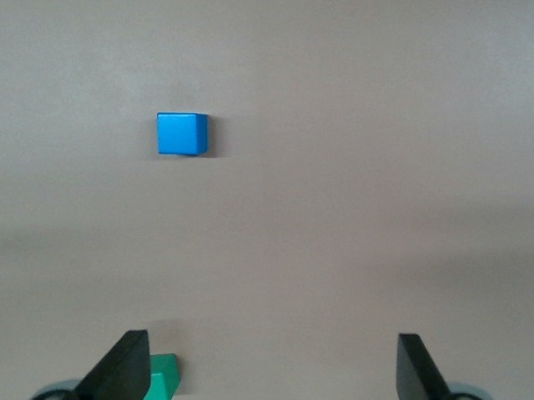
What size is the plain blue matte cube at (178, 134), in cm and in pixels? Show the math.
Physical size ≈ 6.1 cm
Endpoints: (157, 134), (207, 134)
Size in the image = 207 − 157 = 50 px
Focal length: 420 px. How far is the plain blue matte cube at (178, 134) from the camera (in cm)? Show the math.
Depth = focal length × physical size / size in the image = 420 × 6.1 / 50 = 51.2 cm
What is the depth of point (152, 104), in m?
0.551
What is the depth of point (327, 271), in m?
0.583
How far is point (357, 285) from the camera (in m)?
0.585
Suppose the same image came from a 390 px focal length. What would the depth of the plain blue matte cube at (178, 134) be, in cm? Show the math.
Depth = focal length × physical size / size in the image = 390 × 6.1 / 50 = 47.6 cm
